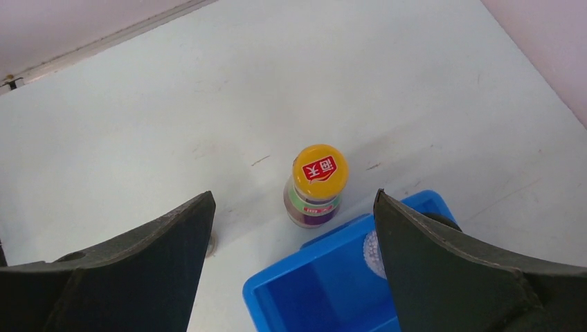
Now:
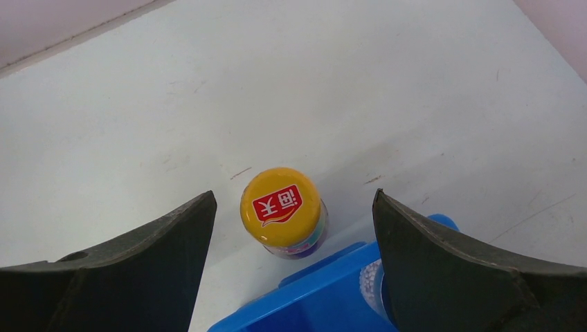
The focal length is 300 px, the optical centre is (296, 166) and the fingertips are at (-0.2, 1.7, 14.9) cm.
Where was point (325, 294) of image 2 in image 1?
[334, 258]
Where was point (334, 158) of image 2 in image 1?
[340, 147]
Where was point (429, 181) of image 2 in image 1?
[421, 168]
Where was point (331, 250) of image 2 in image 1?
[341, 222]
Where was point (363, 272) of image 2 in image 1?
[367, 241]
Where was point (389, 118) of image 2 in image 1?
[387, 114]
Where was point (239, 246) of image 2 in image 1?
[260, 223]
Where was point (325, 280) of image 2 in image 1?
[335, 244]
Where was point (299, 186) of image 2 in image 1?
[334, 157]
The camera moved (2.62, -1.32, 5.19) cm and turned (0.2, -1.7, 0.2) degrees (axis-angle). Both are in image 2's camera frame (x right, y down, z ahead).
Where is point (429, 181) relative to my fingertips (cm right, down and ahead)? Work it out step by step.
In image 1: (421, 168)
Lens distortion: small, but the point shifts too little to triangulate reliably
Depth: about 31.0 cm
Right of the camera: about 13.9 cm
Down from the camera: about 1.6 cm
Offset = (right, down, depth) - fingertips = (13.9, 1.6, 31.0) - (-0.2, 1.7, 14.9) = (14.1, -0.1, 16.1) cm
Is that point where the fingertips would close? no
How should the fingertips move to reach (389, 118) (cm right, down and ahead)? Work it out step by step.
In image 1: (387, 114)
Lens distortion: small
Without the rotation = (387, 114) rotated by (-0.2, 1.7, -0.2) degrees = (397, 114)
Disparity in x = 397 - 389 = 8 px, too small to triangulate
Depth: about 32.8 cm
Right of the camera = (x - centre x) * depth / focal length = (389 - 296) * 32.8 / 300 = 10.2 cm
Down from the camera = (y - centre y) * depth / focal length = (118 - 166) * 32.8 / 300 = -5.2 cm
Offset = (right, down, depth) - fingertips = (10.2, -5.2, 32.8) - (-0.2, 1.7, 14.9) = (10.4, -6.9, 17.9) cm
Is that point where the fingertips would close? no
